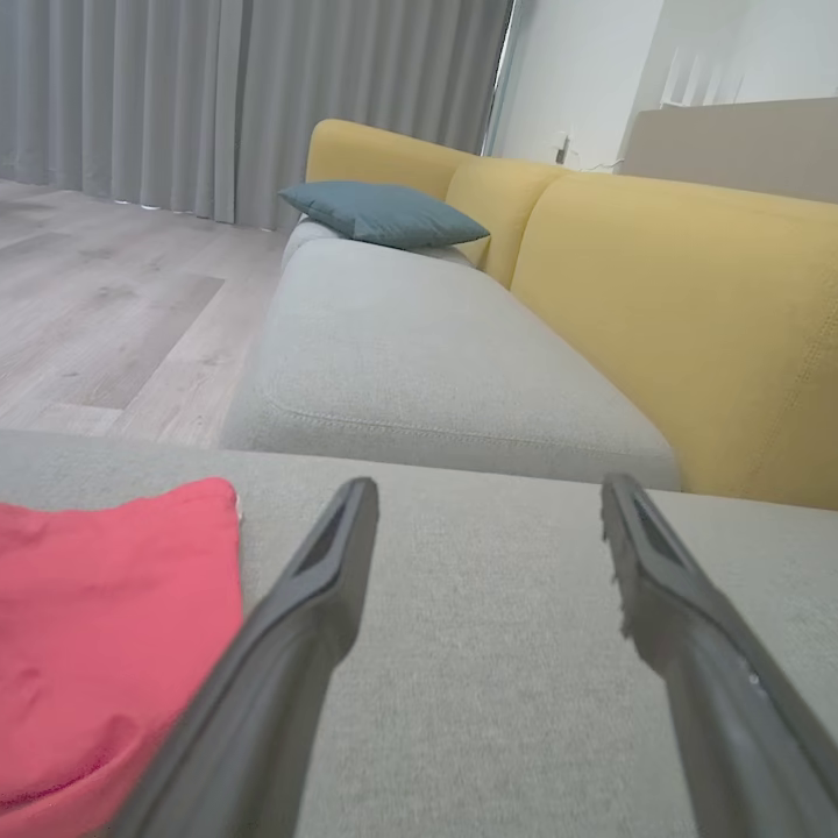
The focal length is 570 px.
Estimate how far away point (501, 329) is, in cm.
98.1
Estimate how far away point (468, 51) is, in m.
3.22
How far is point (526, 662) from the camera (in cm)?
28.4
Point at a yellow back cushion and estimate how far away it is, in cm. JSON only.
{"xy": [788, 321], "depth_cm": 66.6}
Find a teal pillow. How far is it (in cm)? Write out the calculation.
Location: (378, 213)
Edges: (279, 194), (487, 234)
Size in the image = √((487 − 279)² + (234 − 194)²) = 212 px
Actual size ≈ 64.8 cm
Distance from the camera = focal length × actual size ÷ size in the image = 570 × 64.8 ÷ 212 = 174.2 cm
